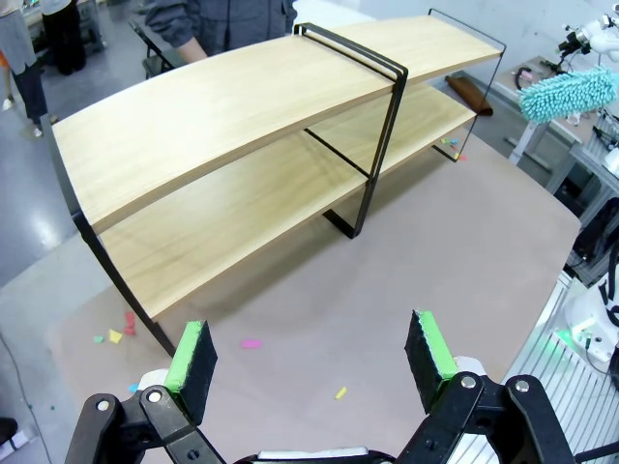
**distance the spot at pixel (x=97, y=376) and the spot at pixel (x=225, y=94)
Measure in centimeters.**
48.3

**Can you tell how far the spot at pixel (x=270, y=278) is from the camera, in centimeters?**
62.2

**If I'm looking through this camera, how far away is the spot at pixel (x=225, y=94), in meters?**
0.369

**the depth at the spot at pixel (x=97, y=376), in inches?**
18.7

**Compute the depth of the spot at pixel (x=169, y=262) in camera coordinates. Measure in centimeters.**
44.2

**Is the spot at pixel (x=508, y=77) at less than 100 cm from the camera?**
no

